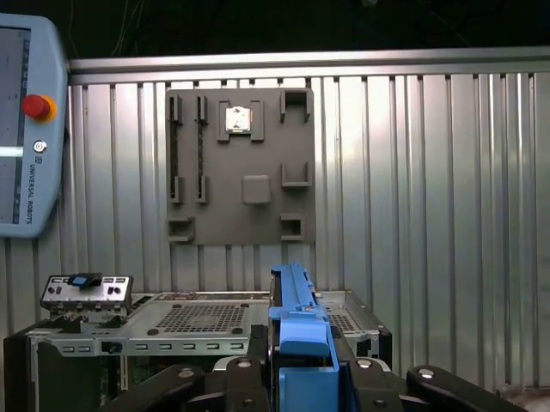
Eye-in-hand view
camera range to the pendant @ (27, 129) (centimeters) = 44.5
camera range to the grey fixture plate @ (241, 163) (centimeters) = 47.2
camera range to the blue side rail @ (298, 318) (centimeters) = 13.1
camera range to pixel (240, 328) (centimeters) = 33.4
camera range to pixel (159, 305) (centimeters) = 41.1
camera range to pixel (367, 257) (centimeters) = 48.4
